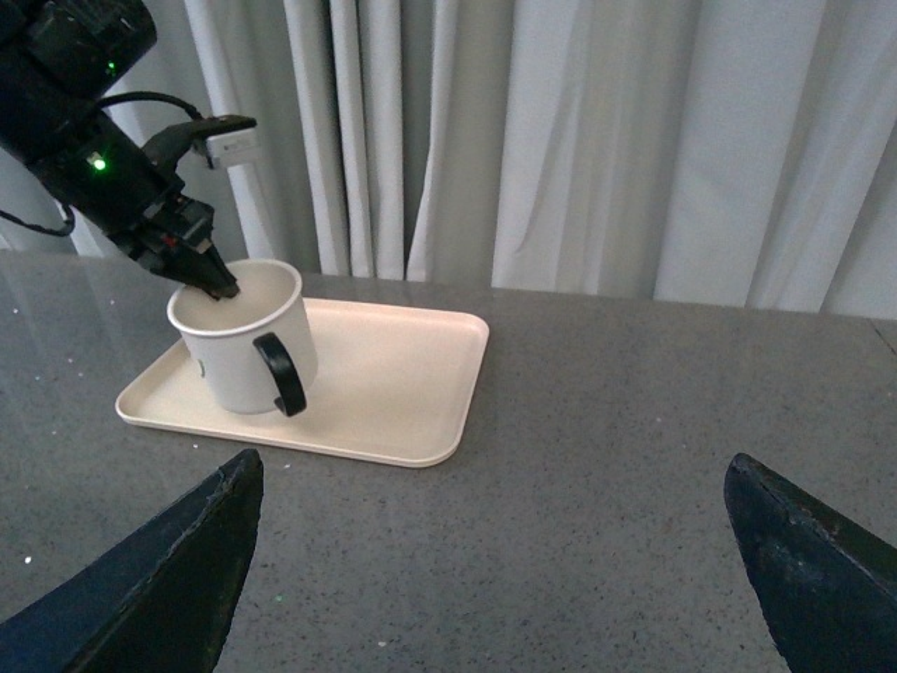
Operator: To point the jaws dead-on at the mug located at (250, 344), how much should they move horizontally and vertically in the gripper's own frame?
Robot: Left 0.155 m; down 0.136 m.
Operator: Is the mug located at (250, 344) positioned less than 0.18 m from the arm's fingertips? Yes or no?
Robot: No.
